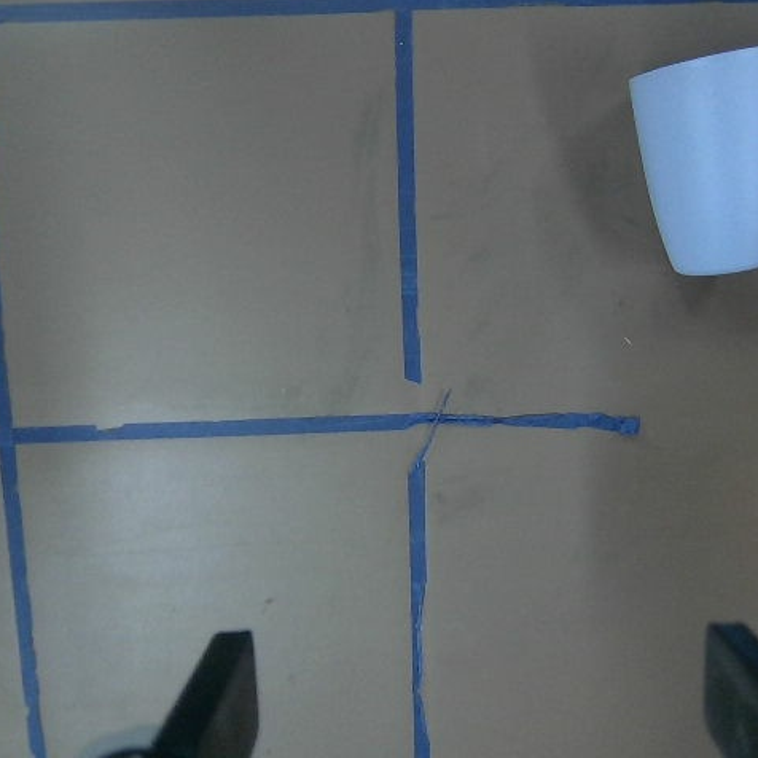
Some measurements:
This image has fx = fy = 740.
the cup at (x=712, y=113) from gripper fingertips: 302 millimeters
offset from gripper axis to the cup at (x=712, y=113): right by 128 millimeters, up by 165 millimeters
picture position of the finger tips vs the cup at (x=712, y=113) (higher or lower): lower
